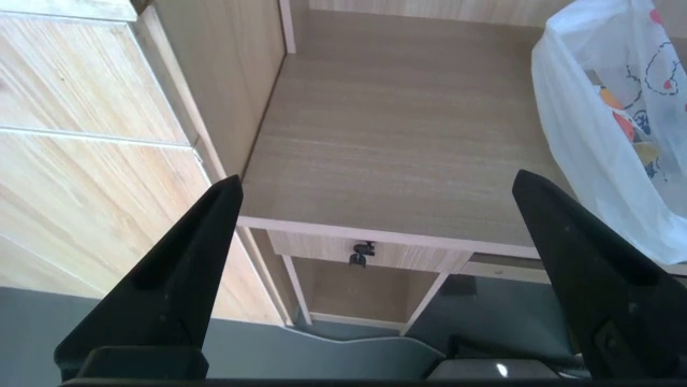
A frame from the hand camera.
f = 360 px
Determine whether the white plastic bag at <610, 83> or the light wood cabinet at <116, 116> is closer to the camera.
the light wood cabinet

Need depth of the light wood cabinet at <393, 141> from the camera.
~499 mm

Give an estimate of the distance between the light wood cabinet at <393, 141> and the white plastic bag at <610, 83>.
~342 mm

